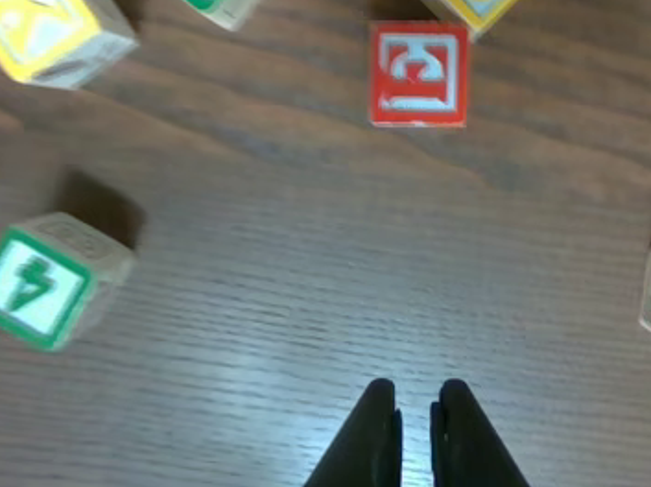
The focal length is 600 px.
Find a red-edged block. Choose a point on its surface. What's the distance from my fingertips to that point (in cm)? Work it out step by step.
Where the fingertips would meet: at (406, 414), depth ≈ 9.5 cm
Red-edged block: at (417, 47), depth ≈ 17.8 cm
Forward = object depth − fingertip depth = 17.8 − 9.5 = 8.3 cm
Right of the fingertips ≈ 0.3 cm
Down from the fingertips ≈ -7.9 cm
Distance = √(forward² + right² + down²) = √(8.3² + 0.3² + (-7.9)²) = 11.5 cm
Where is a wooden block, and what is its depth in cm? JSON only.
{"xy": [35, 6], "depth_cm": 17.0}
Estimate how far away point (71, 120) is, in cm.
20.4
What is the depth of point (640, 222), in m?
0.219
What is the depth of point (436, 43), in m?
0.178
